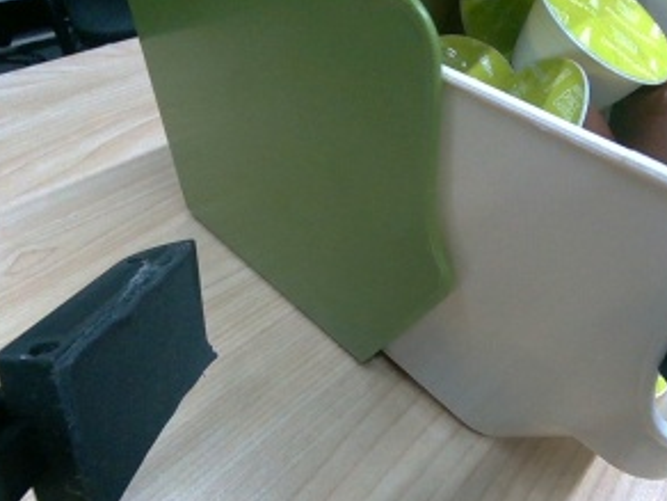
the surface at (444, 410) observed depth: 16.8 centimetres
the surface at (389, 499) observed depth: 14.9 centimetres
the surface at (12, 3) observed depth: 170.3 centimetres
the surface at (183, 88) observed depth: 18.1 centimetres
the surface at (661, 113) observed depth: 14.2 centimetres
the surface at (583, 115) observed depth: 13.5 centimetres
